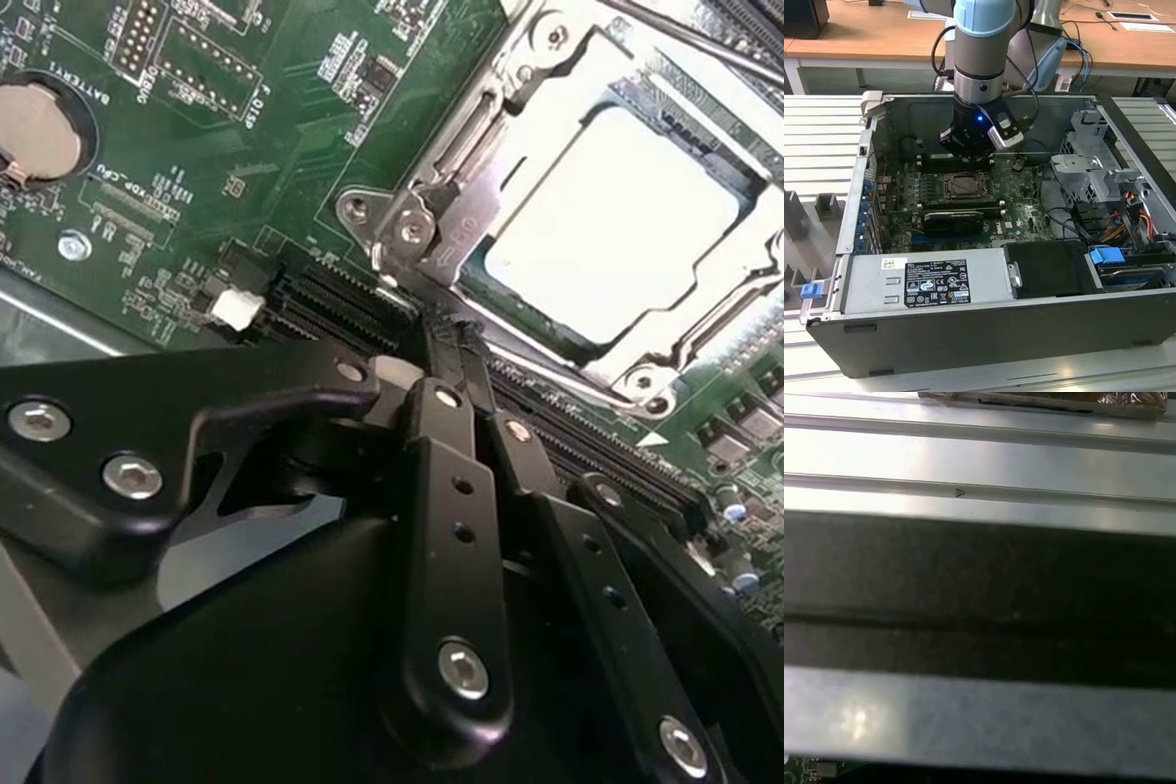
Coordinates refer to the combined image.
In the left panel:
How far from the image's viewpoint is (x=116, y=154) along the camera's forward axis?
14.3cm

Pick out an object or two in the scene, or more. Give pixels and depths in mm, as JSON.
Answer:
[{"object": "coin battery", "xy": [31, 131], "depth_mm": 135}]

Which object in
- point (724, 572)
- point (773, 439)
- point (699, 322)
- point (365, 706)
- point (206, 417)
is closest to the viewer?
point (365, 706)

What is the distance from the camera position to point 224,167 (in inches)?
5.62

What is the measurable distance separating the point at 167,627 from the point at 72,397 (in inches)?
1.21

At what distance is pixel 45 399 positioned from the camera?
0.074 metres

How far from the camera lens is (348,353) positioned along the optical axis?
0.116 metres

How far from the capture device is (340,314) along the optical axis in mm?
160

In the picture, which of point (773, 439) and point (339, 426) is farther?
point (773, 439)

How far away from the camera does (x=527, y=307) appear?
0.155 metres

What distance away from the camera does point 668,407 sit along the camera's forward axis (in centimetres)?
17.1

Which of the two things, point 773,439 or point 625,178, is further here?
point 773,439

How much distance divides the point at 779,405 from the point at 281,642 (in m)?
0.146

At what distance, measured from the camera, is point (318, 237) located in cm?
15.1

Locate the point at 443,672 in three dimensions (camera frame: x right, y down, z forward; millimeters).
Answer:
(5, 27, 62)

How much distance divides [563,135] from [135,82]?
0.291 ft

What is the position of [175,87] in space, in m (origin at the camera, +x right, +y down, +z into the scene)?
(-0.045, -0.063, 0.134)

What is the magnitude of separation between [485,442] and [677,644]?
0.046 m
